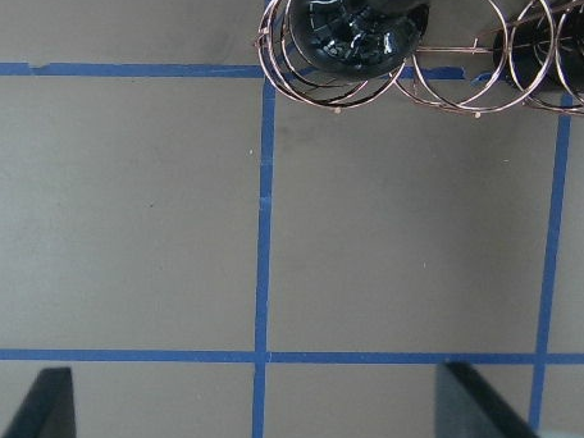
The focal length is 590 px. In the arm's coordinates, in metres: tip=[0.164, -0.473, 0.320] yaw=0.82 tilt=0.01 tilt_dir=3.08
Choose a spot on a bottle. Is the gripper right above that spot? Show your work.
Bottle: pixel (359, 7)
Spot straight below the gripper: (225, 195)
Offset right in the picture: about 0.059 m
Offset up in the picture: about 0.118 m
Picture right, in the arm's axes = (cos(yaw), sin(yaw)) = (cos(0.82), sin(0.82)) = (0.682, 0.731)
Picture up, in the arm's axes = (-sin(yaw), cos(yaw)) = (-0.731, 0.682)
Move = offset right * picture right + offset up * picture up = 0.059 * (0.682, 0.731) + 0.118 * (-0.731, 0.682) = (-0.046, 0.124) m
New position = tip + move = (0.164, -0.473) + (-0.046, 0.124) = (0.118, -0.349) m
Distance to move = sqrt((-0.046)^2 + 0.124^2) = 0.132 m
Lined up (within 0.02 m)? 0.132 >= 0.02, so no
